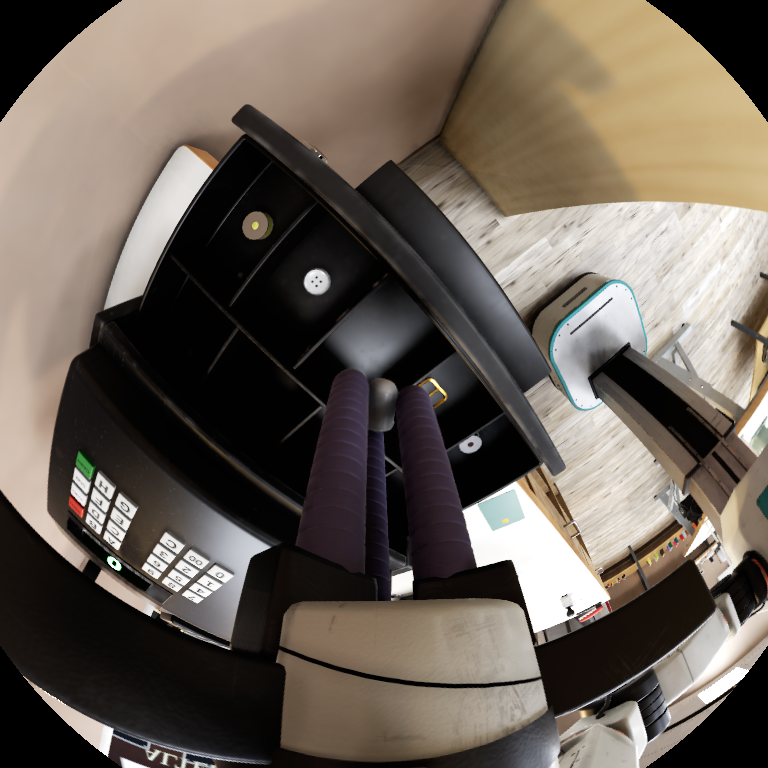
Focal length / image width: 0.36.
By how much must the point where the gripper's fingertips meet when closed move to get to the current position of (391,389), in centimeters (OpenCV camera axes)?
(0.7, -0.6, -1.4)

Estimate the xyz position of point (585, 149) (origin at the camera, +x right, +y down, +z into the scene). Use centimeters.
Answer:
(37.9, -44.1, 29.3)

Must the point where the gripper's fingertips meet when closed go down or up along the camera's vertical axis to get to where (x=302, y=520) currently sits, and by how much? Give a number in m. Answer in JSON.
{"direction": "down", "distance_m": 0.025}

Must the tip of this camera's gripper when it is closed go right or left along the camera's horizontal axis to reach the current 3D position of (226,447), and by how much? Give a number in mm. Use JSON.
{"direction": "left", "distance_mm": 107}

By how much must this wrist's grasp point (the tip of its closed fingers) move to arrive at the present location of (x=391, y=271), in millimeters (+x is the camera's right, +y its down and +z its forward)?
(8, -68, 0)

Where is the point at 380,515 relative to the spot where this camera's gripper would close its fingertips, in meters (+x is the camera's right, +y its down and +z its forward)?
(0.002, 0.039, -0.047)

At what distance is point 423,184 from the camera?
88.0cm

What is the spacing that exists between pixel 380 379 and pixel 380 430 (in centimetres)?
2.4

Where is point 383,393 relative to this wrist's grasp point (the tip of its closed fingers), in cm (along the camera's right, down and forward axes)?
(0.3, -0.4, -1.6)

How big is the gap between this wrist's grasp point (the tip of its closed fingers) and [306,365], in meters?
0.08

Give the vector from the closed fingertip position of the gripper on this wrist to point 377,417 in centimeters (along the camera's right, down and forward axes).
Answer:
(0.1, 0.7, -1.3)

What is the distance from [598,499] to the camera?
1740 mm

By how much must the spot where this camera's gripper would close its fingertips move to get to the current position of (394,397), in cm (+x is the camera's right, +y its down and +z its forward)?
(0.8, -0.2, -1.3)

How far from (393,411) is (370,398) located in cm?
1.3

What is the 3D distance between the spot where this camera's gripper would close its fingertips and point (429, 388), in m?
0.10

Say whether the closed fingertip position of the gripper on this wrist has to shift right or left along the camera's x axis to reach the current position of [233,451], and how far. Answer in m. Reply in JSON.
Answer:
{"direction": "left", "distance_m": 0.103}

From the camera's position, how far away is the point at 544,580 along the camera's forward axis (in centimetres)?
49.8

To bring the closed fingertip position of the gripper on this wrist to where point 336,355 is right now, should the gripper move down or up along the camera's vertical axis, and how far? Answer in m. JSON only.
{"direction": "up", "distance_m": 0.031}

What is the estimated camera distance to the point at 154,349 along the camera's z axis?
217 millimetres

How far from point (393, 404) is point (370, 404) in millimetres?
11
